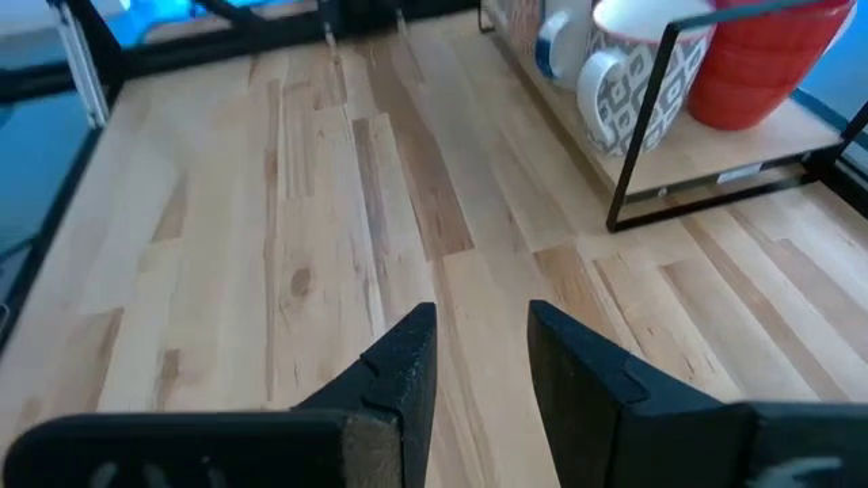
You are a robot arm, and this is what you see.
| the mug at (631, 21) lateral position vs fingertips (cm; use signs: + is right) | 12 |
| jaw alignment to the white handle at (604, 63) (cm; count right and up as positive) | [10, 7] |
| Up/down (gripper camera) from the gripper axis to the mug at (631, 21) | up |
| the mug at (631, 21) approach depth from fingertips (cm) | 25 |
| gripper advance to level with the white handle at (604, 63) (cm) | 22 |
